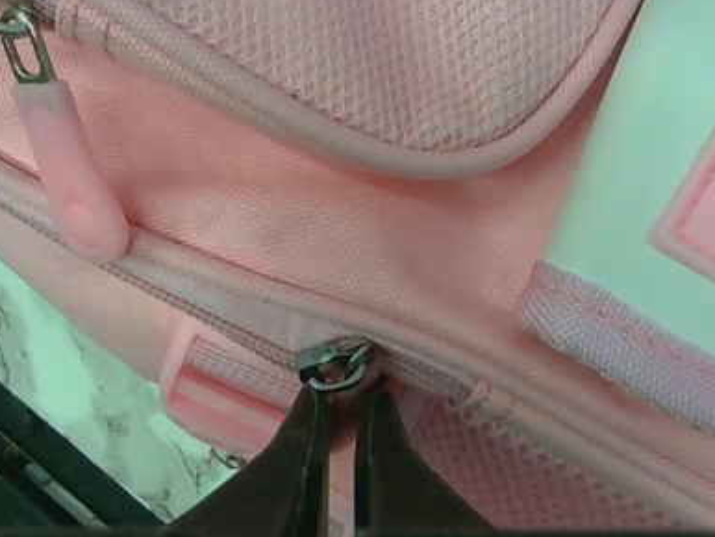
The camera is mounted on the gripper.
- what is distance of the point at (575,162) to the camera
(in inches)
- 4.8 in
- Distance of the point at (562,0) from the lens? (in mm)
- 116 mm
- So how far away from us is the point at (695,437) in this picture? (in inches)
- 4.5 in
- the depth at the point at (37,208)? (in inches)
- 5.0 in
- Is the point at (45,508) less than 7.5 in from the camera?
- No
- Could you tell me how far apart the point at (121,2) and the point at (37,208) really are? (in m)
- 0.042 m
